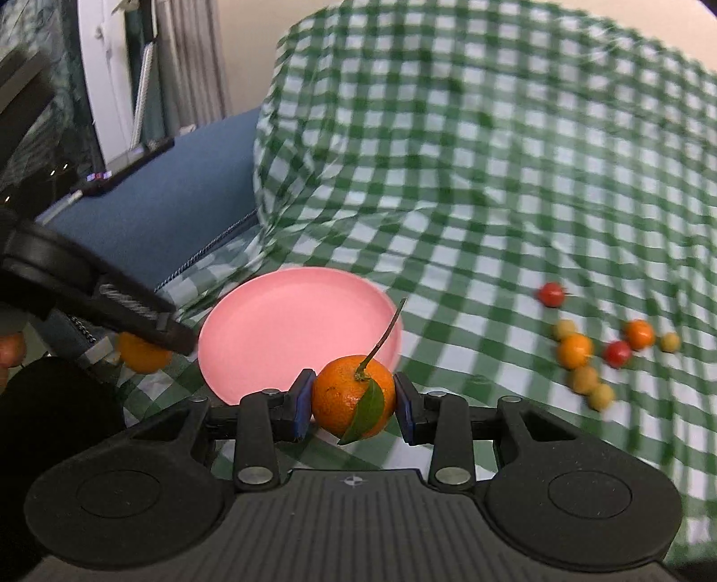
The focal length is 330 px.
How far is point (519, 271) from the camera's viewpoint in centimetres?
40.6

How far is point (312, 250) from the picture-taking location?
1.489ft

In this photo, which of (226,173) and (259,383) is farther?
(226,173)

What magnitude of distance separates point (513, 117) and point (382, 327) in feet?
1.481

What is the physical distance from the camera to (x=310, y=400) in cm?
12.0

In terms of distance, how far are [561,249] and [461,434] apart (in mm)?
469

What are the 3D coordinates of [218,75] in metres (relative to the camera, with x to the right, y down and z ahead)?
(-0.433, -0.707, 0.823)

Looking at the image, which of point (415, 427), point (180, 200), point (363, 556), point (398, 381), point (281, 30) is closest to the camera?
point (363, 556)

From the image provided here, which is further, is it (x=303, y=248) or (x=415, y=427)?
(x=303, y=248)

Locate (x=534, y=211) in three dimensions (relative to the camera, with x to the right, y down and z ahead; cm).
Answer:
(28.4, -14.1, 46.7)

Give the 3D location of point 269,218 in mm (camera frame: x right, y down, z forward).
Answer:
(-125, -118, 468)

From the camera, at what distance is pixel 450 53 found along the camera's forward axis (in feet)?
1.554

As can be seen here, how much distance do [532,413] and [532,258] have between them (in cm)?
40.0

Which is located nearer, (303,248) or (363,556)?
(363,556)

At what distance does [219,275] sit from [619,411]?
1.504 ft

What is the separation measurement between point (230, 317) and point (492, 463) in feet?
0.940

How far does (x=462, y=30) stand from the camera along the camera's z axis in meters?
0.450

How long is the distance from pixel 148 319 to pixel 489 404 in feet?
0.873

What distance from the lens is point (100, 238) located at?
26.9 centimetres

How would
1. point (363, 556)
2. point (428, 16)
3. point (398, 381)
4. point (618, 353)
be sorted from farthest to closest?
point (428, 16), point (618, 353), point (398, 381), point (363, 556)

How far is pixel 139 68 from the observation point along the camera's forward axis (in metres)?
0.593

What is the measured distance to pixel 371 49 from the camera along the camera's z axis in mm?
522

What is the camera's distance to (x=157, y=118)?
0.681 meters
